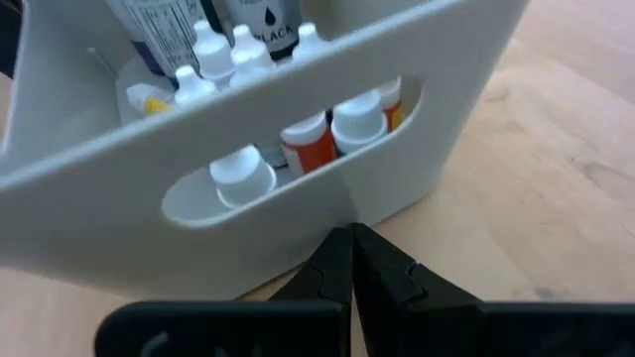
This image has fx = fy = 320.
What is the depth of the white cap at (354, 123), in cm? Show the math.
Actual size ~ 1.7 cm
Opposite edges: (332, 133), (382, 112)
Size in the image = sqrt((382 - 332)**2 + (133 - 112)**2) = 54 px
Depth = focal length * actual size / size in the image = 320 * 1.7 / 54 = 10.1 cm
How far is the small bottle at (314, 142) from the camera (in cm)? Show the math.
Actual size ~ 1.7 cm
Opposite edges: (285, 154), (331, 136)
Size in the image = sqrt((331 - 285)**2 + (154 - 136)**2) = 49 px
Depth = focal length * actual size / size in the image = 320 * 1.7 / 49 = 11.1 cm
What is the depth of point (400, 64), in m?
0.066
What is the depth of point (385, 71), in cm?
6.6
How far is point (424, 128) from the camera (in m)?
0.088
